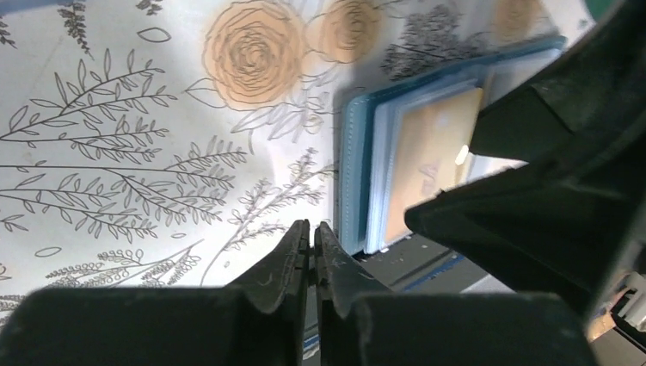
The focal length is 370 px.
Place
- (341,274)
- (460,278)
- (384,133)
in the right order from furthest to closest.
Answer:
(460,278) > (384,133) > (341,274)

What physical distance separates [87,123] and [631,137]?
16.0 cm

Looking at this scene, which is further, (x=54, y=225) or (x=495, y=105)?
(x=495, y=105)

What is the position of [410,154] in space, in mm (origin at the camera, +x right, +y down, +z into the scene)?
(44, -14, 185)

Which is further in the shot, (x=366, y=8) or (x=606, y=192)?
(x=366, y=8)

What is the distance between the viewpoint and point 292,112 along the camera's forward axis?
15.7 centimetres

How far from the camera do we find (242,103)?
144 millimetres

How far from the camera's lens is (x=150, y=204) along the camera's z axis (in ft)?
0.480

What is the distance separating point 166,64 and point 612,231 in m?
0.153

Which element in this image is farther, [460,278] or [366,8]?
[460,278]

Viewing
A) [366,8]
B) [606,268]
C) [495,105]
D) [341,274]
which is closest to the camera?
[341,274]

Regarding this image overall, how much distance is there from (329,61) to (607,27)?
4.36 inches

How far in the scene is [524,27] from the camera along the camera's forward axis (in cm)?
20.4

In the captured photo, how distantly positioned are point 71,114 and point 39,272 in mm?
66

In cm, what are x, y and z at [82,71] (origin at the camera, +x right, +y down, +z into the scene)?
(-7.4, -3.4, 11.0)

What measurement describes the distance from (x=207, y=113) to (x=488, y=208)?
4.42 inches

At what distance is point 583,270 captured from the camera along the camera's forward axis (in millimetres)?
125

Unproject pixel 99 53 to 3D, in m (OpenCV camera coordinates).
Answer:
(-0.068, -0.039, 0.110)

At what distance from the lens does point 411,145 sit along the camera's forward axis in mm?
182

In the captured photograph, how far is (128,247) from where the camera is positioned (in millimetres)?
152

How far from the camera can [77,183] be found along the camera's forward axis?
0.418 ft

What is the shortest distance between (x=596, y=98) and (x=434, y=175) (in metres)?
0.080

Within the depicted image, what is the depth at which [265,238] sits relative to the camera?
7.47 inches
